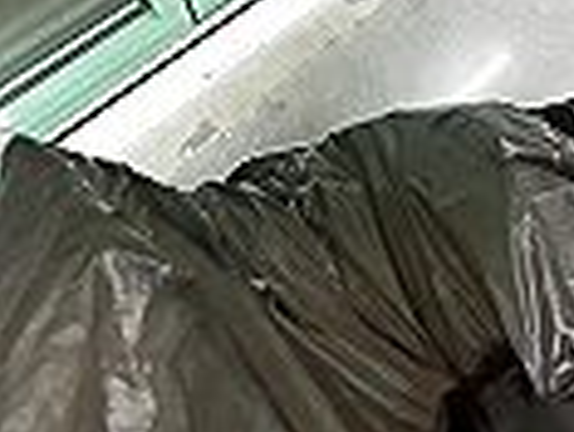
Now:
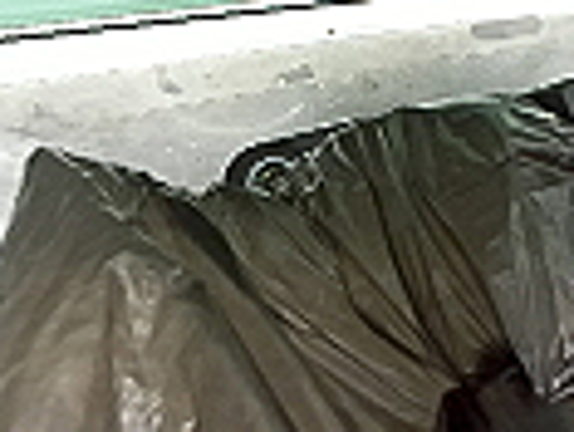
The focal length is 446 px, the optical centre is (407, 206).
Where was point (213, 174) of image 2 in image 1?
hidden
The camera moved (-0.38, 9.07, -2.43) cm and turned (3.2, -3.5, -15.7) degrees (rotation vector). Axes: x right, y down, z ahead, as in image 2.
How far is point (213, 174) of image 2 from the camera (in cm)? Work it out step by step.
Match in image 1: hidden, so can't triangulate
Estimated depth ≈ 74.4 cm
